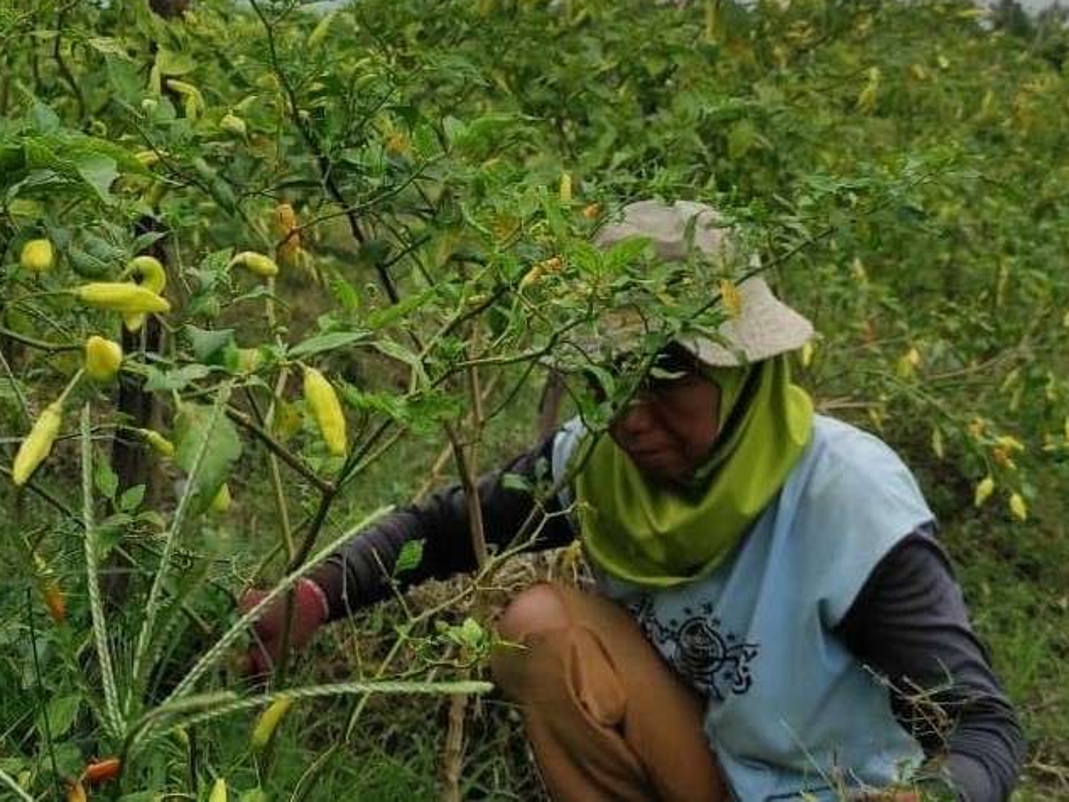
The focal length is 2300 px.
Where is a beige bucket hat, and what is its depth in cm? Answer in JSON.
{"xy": [715, 247], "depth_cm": 263.4}
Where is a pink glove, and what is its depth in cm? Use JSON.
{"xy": [276, 623], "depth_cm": 282.9}
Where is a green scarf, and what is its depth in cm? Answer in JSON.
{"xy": [713, 493], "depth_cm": 281.0}
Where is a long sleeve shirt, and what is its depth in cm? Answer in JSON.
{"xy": [873, 627], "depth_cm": 271.1}
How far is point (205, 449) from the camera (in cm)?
182.0
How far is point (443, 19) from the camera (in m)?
3.106
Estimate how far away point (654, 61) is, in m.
3.388
